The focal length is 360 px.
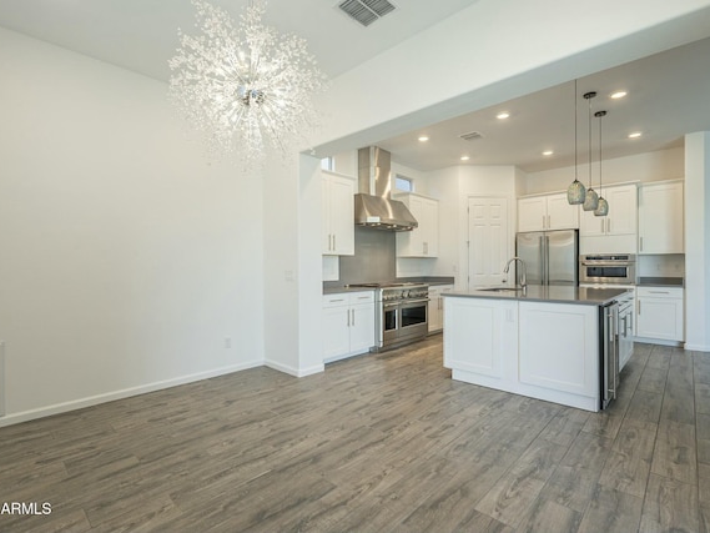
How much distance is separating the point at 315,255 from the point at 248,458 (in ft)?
7.79

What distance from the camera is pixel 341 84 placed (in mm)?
3645

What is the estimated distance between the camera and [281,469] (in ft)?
7.35

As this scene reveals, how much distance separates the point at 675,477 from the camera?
2083 millimetres

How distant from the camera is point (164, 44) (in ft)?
10.3

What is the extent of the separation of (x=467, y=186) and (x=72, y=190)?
5919mm

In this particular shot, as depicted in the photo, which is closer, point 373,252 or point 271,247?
point 271,247

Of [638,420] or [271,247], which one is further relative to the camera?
[271,247]

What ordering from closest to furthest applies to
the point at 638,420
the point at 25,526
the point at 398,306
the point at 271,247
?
the point at 25,526, the point at 638,420, the point at 271,247, the point at 398,306

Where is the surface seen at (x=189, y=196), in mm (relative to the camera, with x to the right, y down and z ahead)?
(-1808, -764, 3945)

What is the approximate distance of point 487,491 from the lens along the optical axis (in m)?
1.99

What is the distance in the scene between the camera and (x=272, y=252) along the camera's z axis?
4.45m

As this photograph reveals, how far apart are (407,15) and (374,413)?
10.5ft

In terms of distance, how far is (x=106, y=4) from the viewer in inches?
105

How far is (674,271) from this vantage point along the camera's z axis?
19.3 feet

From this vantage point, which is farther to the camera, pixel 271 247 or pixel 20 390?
pixel 271 247

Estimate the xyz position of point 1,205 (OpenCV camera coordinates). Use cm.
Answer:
(-284, -49, 293)

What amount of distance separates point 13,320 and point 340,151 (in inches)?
132

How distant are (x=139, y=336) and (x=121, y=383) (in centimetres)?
46

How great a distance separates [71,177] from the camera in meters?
3.23

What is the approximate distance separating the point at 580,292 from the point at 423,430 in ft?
7.43

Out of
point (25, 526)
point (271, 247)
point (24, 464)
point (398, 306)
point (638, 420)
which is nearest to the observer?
point (25, 526)

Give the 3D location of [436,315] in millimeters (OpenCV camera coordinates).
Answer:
(1430, 854, 6294)
